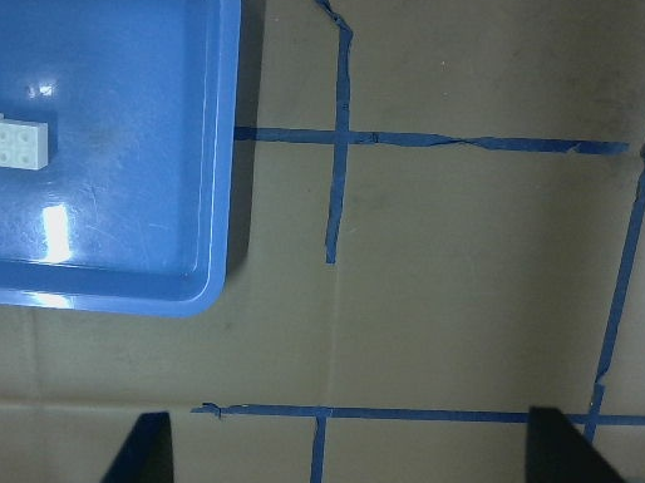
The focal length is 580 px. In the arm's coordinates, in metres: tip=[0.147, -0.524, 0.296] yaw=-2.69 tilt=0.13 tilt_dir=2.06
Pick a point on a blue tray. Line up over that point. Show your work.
Blue tray: at (101, 37)
Where the gripper would land: (317, 203)
Gap right in the picture: about -0.154 m
Gap up in the picture: about 0.126 m
Picture right, in the arm's axes = (cos(yaw), sin(yaw)) = (cos(-2.69), sin(-2.69)) = (-0.900, -0.436)
Picture up, in the arm's axes = (-sin(yaw), cos(yaw)) = (0.436, -0.900)
Move = gap right * picture right + gap up * picture up = -0.154 * (-0.900, -0.436) + 0.126 * (0.436, -0.900) = (0.194, -0.046) m
New position = tip + move = (0.147, -0.524) + (0.194, -0.046) = (0.341, -0.570) m
Distance to move = sqrt(0.194^2 + (-0.046)^2) = 0.199 m
Lined up to begin with (within 0.02 m)? 0.199 >= 0.02, so no
